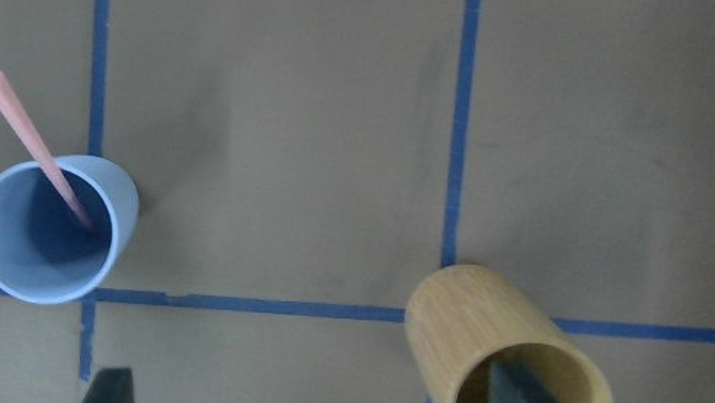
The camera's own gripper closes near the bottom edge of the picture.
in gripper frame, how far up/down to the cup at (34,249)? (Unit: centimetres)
down 3.4 centimetres
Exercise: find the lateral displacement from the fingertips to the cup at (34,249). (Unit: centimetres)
left 15.0 centimetres
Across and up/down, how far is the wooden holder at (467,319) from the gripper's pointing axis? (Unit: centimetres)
right 10.1 centimetres / down 6.0 centimetres
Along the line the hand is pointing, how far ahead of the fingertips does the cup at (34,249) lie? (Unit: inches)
9.8 inches
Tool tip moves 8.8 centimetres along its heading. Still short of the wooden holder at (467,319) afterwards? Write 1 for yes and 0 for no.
1
